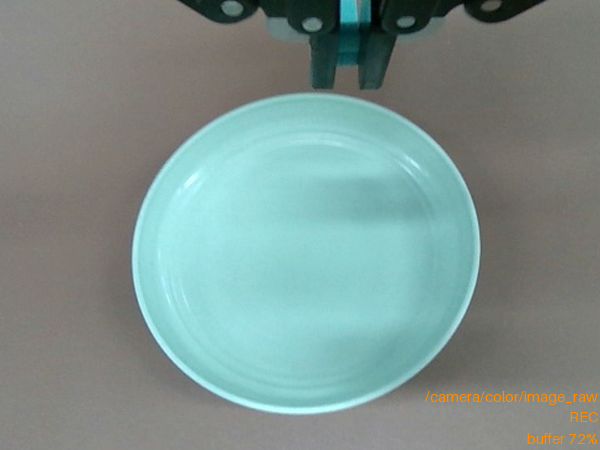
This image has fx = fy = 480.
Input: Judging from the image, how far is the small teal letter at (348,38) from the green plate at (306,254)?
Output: The small teal letter at (348,38) and the green plate at (306,254) are 168 millimetres apart.
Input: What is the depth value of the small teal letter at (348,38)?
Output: The distance from the camera to the small teal letter at (348,38) is 145 millimetres.
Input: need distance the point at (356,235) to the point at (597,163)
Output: The distance separating the point at (356,235) and the point at (597,163) is roughly 166 millimetres.
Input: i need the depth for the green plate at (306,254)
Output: From the lens, the green plate at (306,254) is about 296 millimetres away.
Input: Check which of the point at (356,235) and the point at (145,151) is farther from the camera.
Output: Of the point at (356,235) and the point at (145,151), the camera is farther from the point at (145,151).
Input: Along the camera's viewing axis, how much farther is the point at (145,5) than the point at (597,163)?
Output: The front-to-back separation from the point at (597,163) back to the point at (145,5) is 108 millimetres.
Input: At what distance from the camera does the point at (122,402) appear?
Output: The point at (122,402) appears at a camera distance of 273 millimetres.
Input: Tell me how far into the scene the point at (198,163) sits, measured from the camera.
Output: Looking through the camera, the point at (198,163) is about 314 millimetres away.
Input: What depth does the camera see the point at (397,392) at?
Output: Along the camera's viewing axis, the point at (397,392) is 259 millimetres out.
